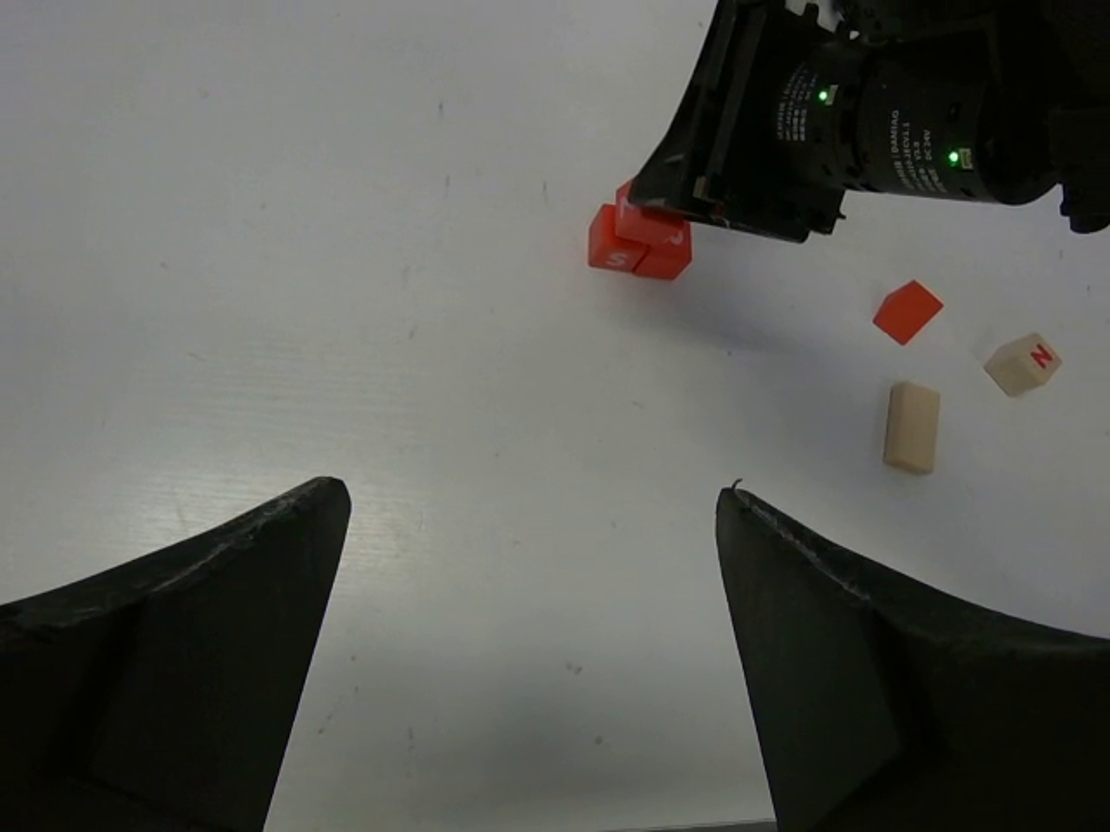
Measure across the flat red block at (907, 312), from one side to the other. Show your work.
Physical size ≈ 3.2 cm
Opposite edges: (889, 294), (921, 326)
Size in the image = √((921 - 889)² + (326 - 294)²) = 45 px
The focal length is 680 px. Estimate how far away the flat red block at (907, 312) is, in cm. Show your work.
Depth = focal length × physical size / size in the image = 680 × 3.2 / 45 = 48.4 cm
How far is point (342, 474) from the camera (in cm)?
37.1
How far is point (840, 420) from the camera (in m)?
0.459
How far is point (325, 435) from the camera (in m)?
0.373
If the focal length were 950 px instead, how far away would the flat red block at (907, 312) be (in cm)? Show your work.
Depth = focal length × physical size / size in the image = 950 × 3.2 / 45 = 67.6 cm
